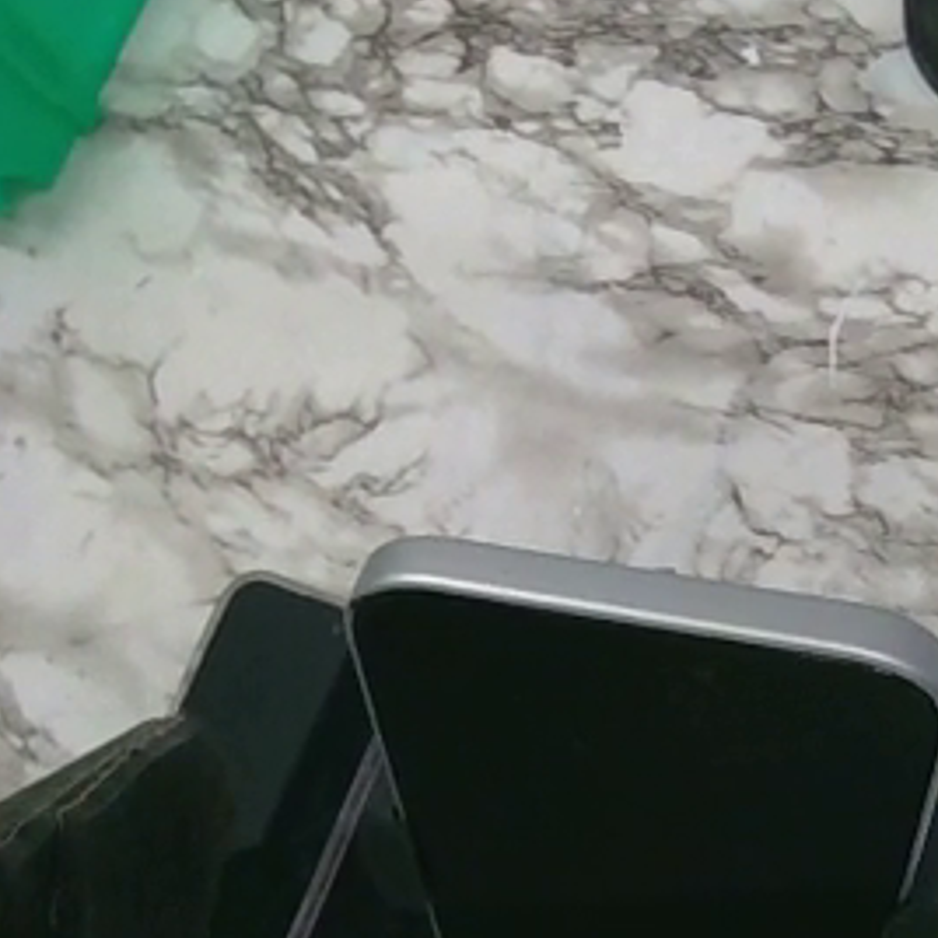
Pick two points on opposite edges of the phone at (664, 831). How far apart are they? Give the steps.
Real size ≈ 6.8 cm
Opposite edges: (393, 777), (908, 880)
Apparent size = √((908 - 393)² + (880 - 777)²) = 525 px
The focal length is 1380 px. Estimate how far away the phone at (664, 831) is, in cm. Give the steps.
Distance from the camera = focal length × real size / apparent size = 1380 × 6.8 / 525 = 17.9 cm
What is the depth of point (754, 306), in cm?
46.0
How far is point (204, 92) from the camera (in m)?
0.540
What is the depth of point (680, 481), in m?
0.447
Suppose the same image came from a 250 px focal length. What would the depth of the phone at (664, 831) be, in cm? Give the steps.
Distance from the camera = focal length × real size / apparent size = 250 × 6.8 / 525 = 3.2 cm
